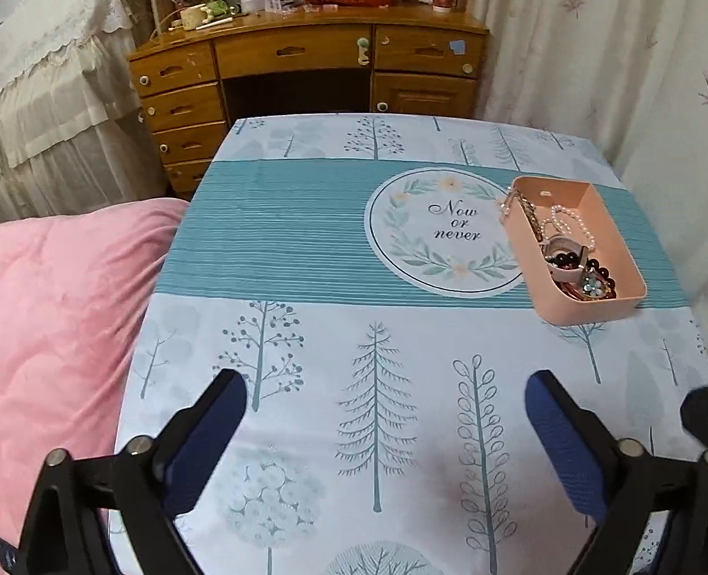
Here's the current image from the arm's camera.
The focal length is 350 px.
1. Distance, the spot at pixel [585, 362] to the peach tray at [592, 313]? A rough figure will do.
49 mm
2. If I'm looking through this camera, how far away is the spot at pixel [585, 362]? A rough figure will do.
274 mm
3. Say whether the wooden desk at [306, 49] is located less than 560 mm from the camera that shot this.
No
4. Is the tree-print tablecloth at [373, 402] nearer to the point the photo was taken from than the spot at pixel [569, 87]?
Yes
